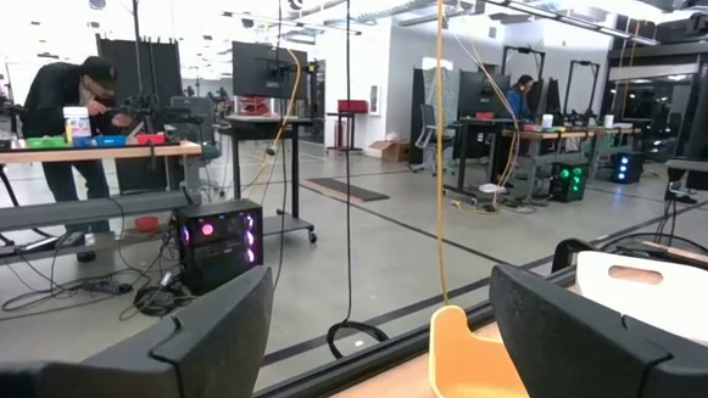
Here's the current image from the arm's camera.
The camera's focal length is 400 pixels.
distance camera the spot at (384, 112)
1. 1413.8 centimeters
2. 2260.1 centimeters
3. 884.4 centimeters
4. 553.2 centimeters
4
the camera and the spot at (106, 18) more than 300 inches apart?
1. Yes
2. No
2
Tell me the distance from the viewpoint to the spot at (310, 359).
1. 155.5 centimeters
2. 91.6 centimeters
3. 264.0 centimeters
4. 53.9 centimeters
1
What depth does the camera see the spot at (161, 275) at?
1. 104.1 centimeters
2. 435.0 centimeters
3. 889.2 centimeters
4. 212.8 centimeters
4
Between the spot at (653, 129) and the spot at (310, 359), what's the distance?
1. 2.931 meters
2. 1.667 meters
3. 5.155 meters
3
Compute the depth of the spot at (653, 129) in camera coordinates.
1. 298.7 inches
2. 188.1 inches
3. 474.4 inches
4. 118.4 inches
2
